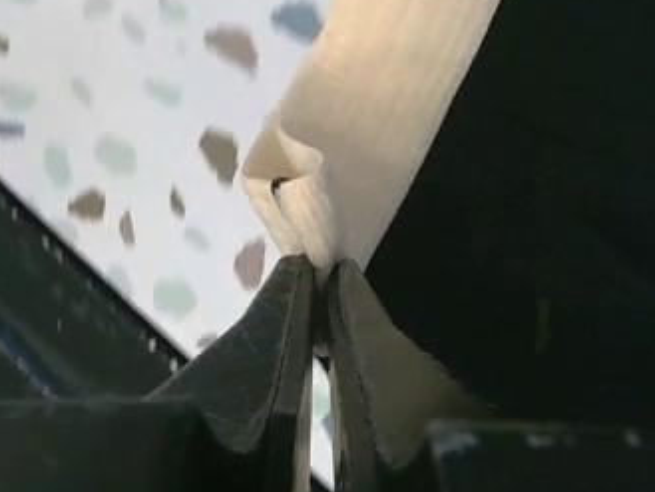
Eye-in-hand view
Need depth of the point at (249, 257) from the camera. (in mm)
Approx. 281mm
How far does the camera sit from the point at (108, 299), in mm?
Approx. 319mm
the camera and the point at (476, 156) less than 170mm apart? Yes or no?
No
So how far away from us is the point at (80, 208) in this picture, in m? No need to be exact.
Approx. 0.31m
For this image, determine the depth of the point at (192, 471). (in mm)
Approx. 36mm
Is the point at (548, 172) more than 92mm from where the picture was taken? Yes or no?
Yes
